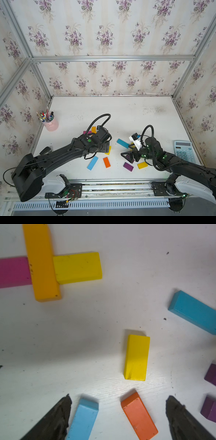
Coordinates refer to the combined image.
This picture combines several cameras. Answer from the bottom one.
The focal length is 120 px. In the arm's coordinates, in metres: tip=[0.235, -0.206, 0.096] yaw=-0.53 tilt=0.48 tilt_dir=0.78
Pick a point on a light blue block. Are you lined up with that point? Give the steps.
Light blue block: pixel (82, 422)
Where the gripper would land: (110, 368)
Gap right in the image ~ -0.040 m
Gap up in the image ~ -0.065 m
Image right, in the arm's axes = (cos(yaw), sin(yaw)) = (cos(-0.53), sin(-0.53)) = (0.863, -0.506)
Image up, in the arm's axes = (-sin(yaw), cos(yaw)) = (0.506, 0.863)
Move = gap right * image right + gap up * image up = -0.040 * (0.863, -0.506) + (-0.065) * (0.506, 0.863) = (-0.067, -0.036) m
Goal = tip + move = (0.235, -0.206) + (-0.067, -0.036) = (0.168, -0.242) m
Length of the move = sqrt((-0.067)**2 + (-0.036)**2) = 0.076 m
Lined up (within 0.02 m)? 0.076 >= 0.02, so no
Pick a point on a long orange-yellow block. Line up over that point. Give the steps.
Long orange-yellow block: pixel (41, 262)
Where the gripper would land: (110, 368)
Gap right in the image ~ -0.089 m
Gap up in the image ~ 0.134 m
Image right, in the arm's axes = (cos(yaw), sin(yaw)) = (cos(-0.53), sin(-0.53)) = (0.863, -0.506)
Image up, in the arm's axes = (-sin(yaw), cos(yaw)) = (0.506, 0.863)
Move = gap right * image right + gap up * image up = -0.089 * (0.863, -0.506) + 0.134 * (0.506, 0.863) = (-0.009, 0.161) m
Goal = tip + move = (0.235, -0.206) + (-0.009, 0.161) = (0.226, -0.045) m
Length of the move = sqrt((-0.009)**2 + 0.161**2) = 0.161 m
Already lined up (within 0.02 m)? 0.161 >= 0.02, so no
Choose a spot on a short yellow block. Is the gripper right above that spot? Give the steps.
Short yellow block: pixel (136, 357)
Where the gripper would land: (110, 368)
Gap right in the image ~ 0.036 m
Gap up in the image ~ 0.016 m
Image right, in the arm's axes = (cos(yaw), sin(yaw)) = (cos(-0.53), sin(-0.53)) = (0.863, -0.506)
Image up, in the arm's axes = (-sin(yaw), cos(yaw)) = (0.506, 0.863)
Move = gap right * image right + gap up * image up = 0.036 * (0.863, -0.506) + 0.016 * (0.506, 0.863) = (0.039, -0.004) m
Goal = tip + move = (0.235, -0.206) + (0.039, -0.004) = (0.274, -0.210) m
Length of the move = sqrt(0.039**2 + (-0.004)**2) = 0.039 m
Lined up (within 0.02 m)? 0.039 >= 0.02, so no
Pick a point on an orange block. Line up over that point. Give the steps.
Orange block: pixel (139, 418)
Where the gripper would land: (110, 368)
Gap right in the image ~ 0.040 m
Gap up in the image ~ -0.066 m
Image right, in the arm's axes = (cos(yaw), sin(yaw)) = (cos(-0.53), sin(-0.53)) = (0.863, -0.506)
Image up, in the arm's axes = (-sin(yaw), cos(yaw)) = (0.506, 0.863)
Move = gap right * image right + gap up * image up = 0.040 * (0.863, -0.506) + (-0.066) * (0.506, 0.863) = (0.001, -0.077) m
Goal = tip + move = (0.235, -0.206) + (0.001, -0.077) = (0.236, -0.283) m
Length of the move = sqrt(0.001**2 + (-0.077)**2) = 0.077 m
Already lined up (within 0.02 m)? 0.077 >= 0.02, so no
